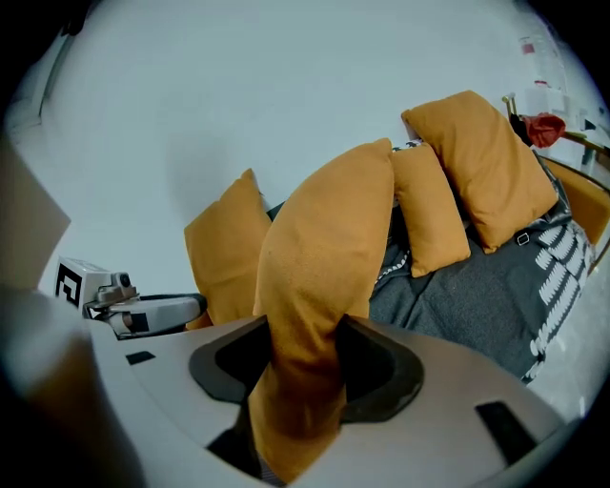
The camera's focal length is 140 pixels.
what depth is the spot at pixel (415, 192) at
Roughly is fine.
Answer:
12 inches
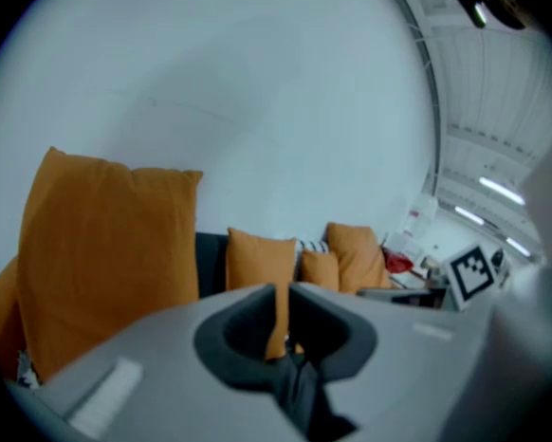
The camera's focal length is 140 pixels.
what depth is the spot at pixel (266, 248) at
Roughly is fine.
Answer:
13 inches
